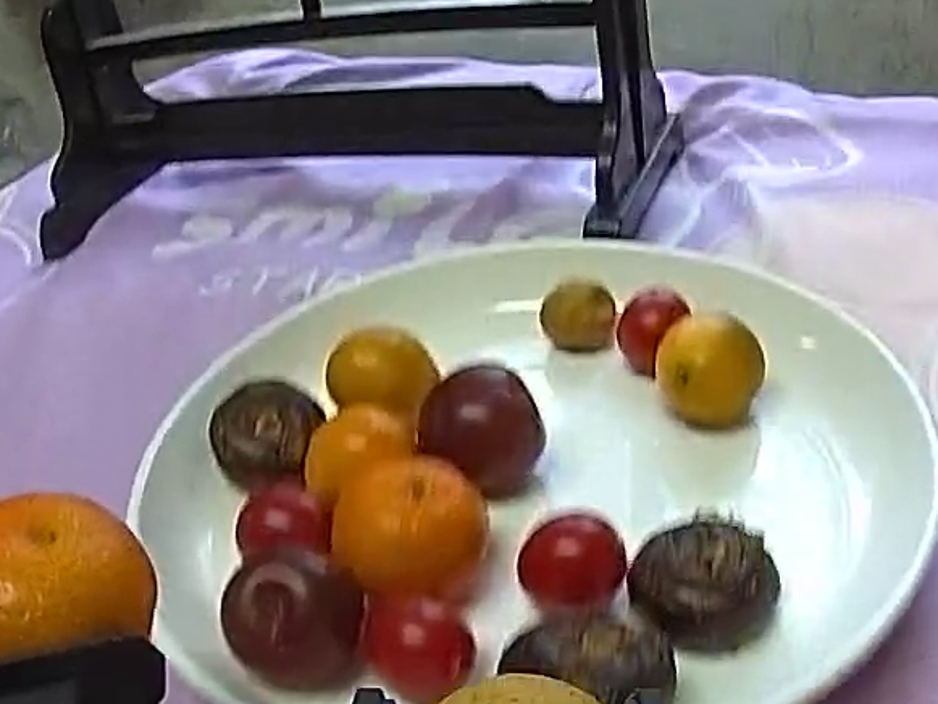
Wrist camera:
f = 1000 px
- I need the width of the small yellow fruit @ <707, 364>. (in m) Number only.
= 0.037
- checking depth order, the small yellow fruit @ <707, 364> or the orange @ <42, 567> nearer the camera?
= orange
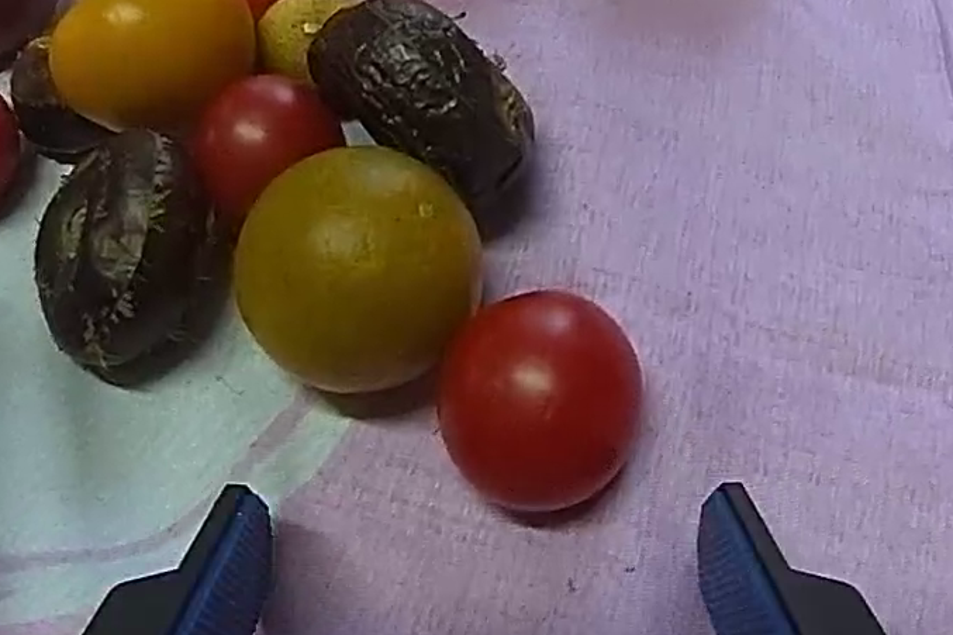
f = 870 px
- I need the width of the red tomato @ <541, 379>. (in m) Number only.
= 0.028
